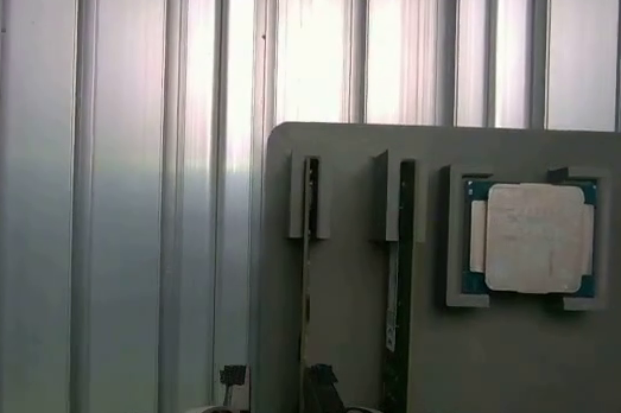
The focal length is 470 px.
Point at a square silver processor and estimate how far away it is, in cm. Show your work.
Location: (539, 241)
Edges: (538, 184), (538, 292)
Apparent size = 292 − 184 = 108 px
Real size ≈ 4.2 cm
Depth = focal length × real size ÷ apparent size = 470 × 4.2 ÷ 108 = 18.3 cm
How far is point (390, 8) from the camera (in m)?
0.202
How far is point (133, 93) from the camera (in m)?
0.204
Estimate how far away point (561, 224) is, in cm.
18.1
